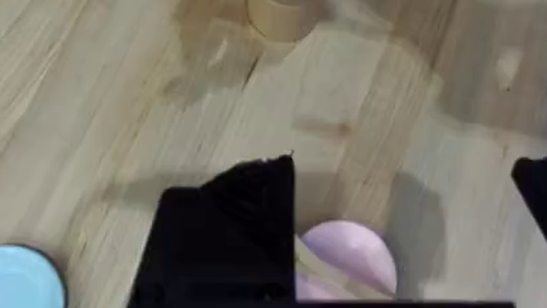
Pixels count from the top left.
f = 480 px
(1) At what distance from the camera does the surface at (341, 188) appear? No need to be exact.
Solution: Roughly 14in
(2) If I'm looking through this camera, how far away is the surface at (156, 111)? No need to be exact.
Solution: Roughly 14in
(3) What is the distance between the camera and the surface at (350, 107)? No need to be exact.
Solution: Roughly 15in
